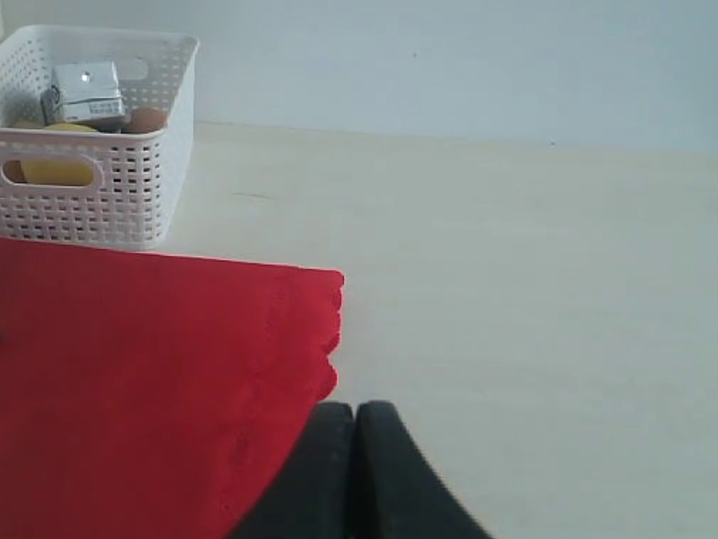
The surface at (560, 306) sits 47.1 centimeters from the camera.
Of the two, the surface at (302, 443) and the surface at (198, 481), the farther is the surface at (198, 481).
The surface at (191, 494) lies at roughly 31.4 centimeters from the camera.
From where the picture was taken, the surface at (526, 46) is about 63.8 centimeters away.
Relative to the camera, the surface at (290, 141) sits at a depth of 65.4 centimeters.
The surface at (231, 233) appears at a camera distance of 51.1 centimeters.
